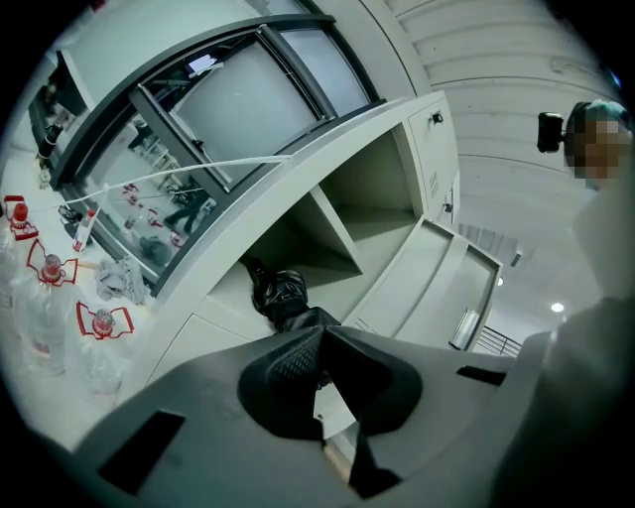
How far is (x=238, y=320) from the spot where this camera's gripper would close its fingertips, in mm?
123

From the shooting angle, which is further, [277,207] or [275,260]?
[275,260]

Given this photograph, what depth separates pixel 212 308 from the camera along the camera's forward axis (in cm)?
14.1

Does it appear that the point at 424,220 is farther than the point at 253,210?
Yes

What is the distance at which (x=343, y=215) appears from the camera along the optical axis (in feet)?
1.84

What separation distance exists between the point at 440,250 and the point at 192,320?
0.47 meters

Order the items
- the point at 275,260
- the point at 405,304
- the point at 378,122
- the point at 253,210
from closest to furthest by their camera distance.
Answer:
the point at 253,210, the point at 378,122, the point at 405,304, the point at 275,260

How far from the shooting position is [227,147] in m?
0.73

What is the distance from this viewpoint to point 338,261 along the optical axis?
42.6 centimetres

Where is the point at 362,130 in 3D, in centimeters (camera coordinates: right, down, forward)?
(6.0, -17.2, 17.0)

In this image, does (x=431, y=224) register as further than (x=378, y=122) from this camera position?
Yes

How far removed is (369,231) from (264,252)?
0.38 metres

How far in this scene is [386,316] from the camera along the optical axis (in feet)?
0.92

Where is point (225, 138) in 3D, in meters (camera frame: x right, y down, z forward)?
(-0.580, -0.715, 0.703)

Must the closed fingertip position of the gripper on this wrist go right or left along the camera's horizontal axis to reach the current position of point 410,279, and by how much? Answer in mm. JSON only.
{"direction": "right", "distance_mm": 193}

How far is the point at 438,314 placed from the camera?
0.24 metres

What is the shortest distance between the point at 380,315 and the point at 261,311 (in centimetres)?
23.0

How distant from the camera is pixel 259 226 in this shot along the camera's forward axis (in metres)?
0.14

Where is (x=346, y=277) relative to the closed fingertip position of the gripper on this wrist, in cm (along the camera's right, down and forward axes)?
(6.2, 0.8, 26.5)

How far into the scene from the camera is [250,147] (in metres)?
0.80

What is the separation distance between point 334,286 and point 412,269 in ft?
0.63

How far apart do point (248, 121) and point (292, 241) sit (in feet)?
2.87

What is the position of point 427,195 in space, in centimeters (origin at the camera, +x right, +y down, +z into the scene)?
(28.4, -15.2, 33.1)

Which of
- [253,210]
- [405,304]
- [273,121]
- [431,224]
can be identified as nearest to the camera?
[253,210]

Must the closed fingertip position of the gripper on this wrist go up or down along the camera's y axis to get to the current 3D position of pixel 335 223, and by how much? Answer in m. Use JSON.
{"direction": "up", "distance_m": 0.107}

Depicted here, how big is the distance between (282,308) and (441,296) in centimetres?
31.0

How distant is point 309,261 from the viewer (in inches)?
19.58
